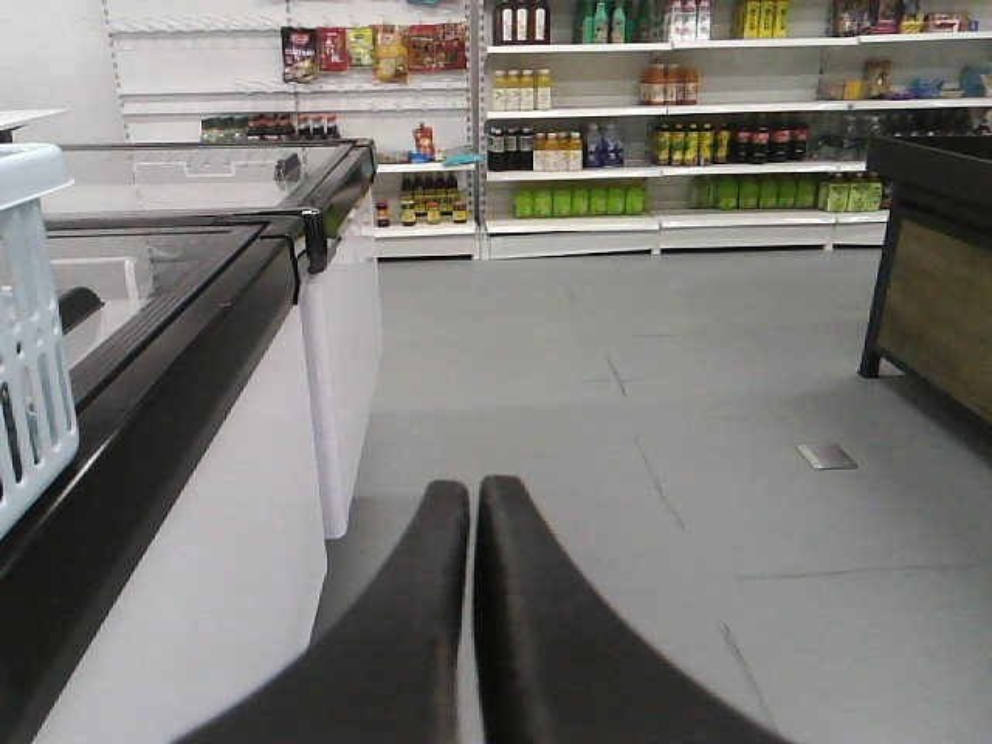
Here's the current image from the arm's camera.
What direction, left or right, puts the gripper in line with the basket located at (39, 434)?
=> Left.
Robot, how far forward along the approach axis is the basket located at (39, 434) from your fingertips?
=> 8.2 inches along the approach axis.
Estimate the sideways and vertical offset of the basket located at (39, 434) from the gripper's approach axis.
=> Move 7.6 inches left and 3.8 inches down.
